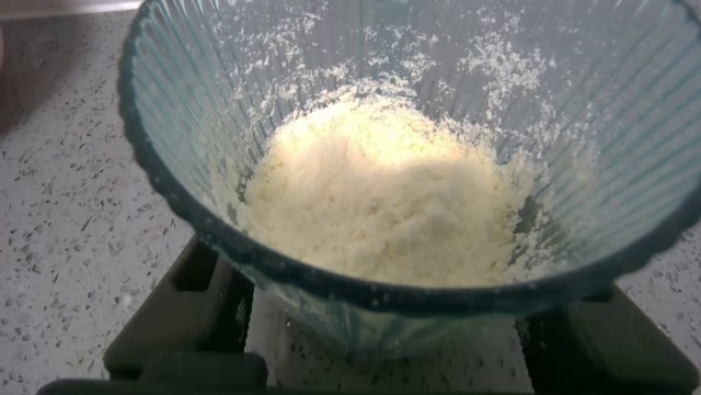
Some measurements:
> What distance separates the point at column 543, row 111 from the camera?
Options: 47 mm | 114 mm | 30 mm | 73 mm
114 mm
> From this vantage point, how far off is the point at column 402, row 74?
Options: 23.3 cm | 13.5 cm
13.5 cm
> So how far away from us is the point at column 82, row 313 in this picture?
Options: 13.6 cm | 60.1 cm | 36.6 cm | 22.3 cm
13.6 cm
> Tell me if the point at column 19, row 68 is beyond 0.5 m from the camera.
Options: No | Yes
No
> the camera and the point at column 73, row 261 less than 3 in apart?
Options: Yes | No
No
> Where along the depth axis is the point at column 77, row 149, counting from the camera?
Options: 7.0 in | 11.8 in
7.0 in
